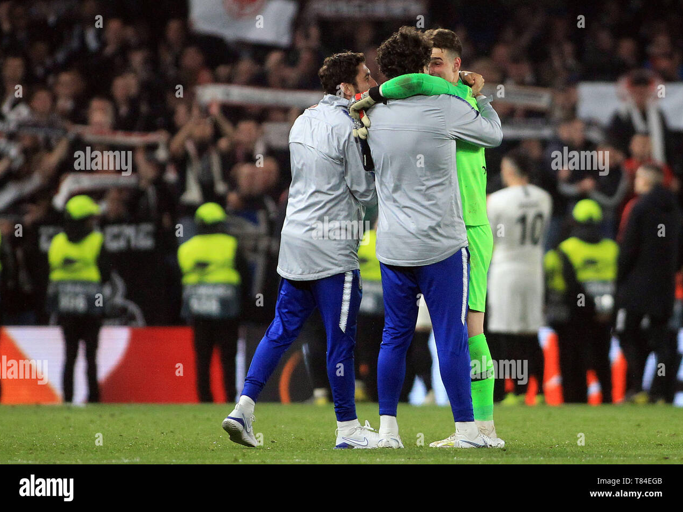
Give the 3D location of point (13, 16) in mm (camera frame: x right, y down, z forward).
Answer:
(-3917, -2864, 24561)

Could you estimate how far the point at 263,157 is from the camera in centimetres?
2242

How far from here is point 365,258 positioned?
18.2 metres

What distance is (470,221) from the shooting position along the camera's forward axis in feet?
33.8

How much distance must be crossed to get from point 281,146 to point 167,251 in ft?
11.0

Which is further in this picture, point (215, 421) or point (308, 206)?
point (215, 421)

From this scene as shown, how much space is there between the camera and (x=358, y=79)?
1010cm

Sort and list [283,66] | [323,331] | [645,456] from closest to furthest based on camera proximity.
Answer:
[645,456]
[323,331]
[283,66]

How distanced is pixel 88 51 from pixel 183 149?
224 cm

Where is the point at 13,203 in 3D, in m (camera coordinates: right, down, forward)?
(-3.60, -0.57, 22.51)

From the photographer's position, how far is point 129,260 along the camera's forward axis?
2041cm

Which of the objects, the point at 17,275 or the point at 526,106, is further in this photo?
the point at 526,106

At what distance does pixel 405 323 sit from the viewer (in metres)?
9.78

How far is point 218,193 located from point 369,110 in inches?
510

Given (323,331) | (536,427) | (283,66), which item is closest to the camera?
(536,427)

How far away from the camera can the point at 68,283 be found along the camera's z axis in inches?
722

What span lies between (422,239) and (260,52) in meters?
16.0

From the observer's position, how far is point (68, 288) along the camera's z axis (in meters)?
18.3

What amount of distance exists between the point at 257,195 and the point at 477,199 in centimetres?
1108

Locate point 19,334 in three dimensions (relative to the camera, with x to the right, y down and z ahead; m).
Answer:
(-2.87, 0.70, 18.34)

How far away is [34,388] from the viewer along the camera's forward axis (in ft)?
59.5

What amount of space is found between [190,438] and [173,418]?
3.16 metres

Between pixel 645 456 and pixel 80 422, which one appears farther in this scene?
pixel 80 422
